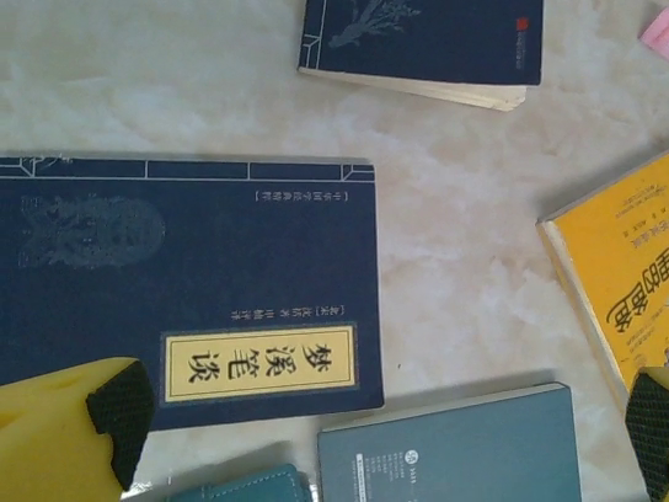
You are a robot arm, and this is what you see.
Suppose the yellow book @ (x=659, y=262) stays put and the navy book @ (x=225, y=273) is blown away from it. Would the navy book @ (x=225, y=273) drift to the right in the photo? no
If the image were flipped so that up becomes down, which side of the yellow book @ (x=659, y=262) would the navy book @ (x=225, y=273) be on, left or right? left
